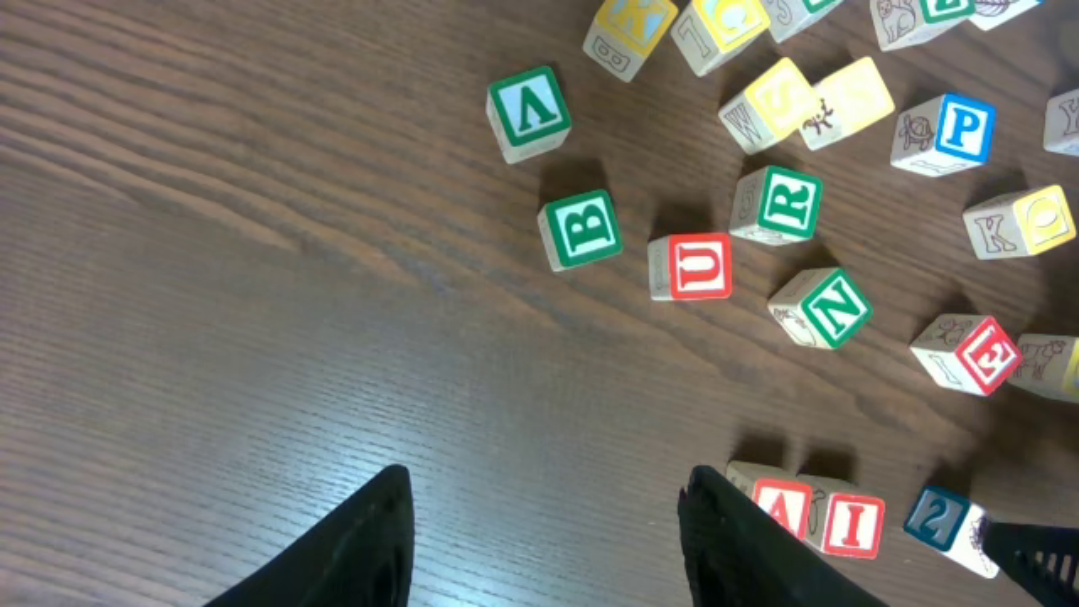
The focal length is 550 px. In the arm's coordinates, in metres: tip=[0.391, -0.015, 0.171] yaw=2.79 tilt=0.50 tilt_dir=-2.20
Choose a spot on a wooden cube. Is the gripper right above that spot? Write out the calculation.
Wooden cube: pixel (1020, 225)
Going straight down, the gripper lands at: (487, 380)
Gap right in the image ~ 0.266 m
Gap up in the image ~ 0.080 m
Image right, in the arm's axes = (cos(yaw), sin(yaw)) = (cos(2.79), sin(2.79)) = (-0.939, 0.344)
Image up, in the arm's axes = (-sin(yaw), cos(yaw)) = (-0.344, -0.939)
Move = gap right * image right + gap up * image up = 0.266 * (-0.939, 0.344) + 0.080 * (-0.344, -0.939) = (-0.277, 0.016) m
Target = tip + move = (0.391, -0.015) + (-0.277, 0.016) = (0.114, 0.001) m
Length of the move = sqrt((-0.277)**2 + 0.016**2) = 0.277 m
Lined up (within 0.02 m)? 0.277 >= 0.02, so no
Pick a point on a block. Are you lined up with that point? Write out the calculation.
Block: pixel (941, 144)
Going straight down, the gripper lands at: (487, 380)
Gap right in the image ~ 0.220 m
Gap up in the image ~ 0.119 m
Image right, in the arm's axes = (cos(yaw), sin(yaw)) = (cos(2.79), sin(2.79)) = (-0.939, 0.344)
Image up, in the arm's axes = (-sin(yaw), cos(yaw)) = (-0.344, -0.939)
Move = gap right * image right + gap up * image up = 0.220 * (-0.939, 0.344) + 0.119 * (-0.344, -0.939) = (-0.248, -0.036) m
Target = tip + move = (0.391, -0.015) + (-0.248, -0.036) = (0.143, -0.051) m
Length of the move = sqrt((-0.248)**2 + (-0.036)**2) = 0.251 m
Lined up (within 0.02 m)? 0.251 >= 0.02, so no
